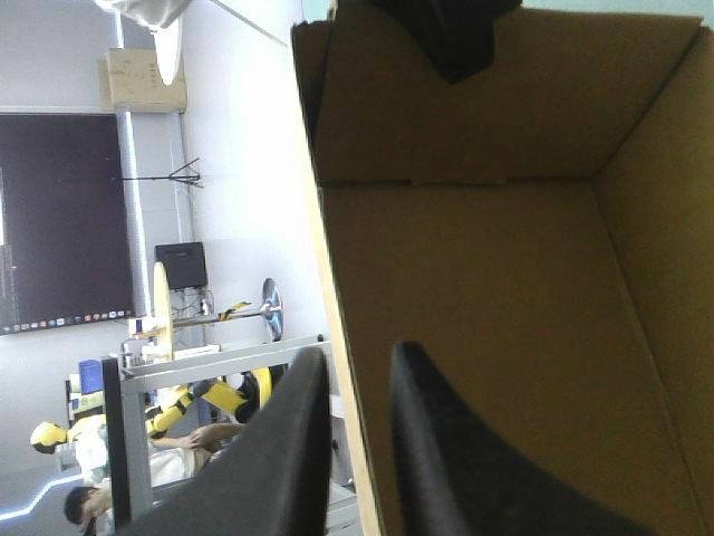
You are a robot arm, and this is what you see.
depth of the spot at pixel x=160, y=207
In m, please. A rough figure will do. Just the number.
5.1
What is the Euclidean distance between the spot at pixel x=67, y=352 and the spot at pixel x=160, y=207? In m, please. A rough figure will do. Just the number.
1.5
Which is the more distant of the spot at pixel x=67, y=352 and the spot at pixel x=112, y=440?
spot at pixel x=67, y=352
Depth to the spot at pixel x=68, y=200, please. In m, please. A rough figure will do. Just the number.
4.8
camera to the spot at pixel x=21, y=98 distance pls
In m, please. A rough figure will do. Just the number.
4.7
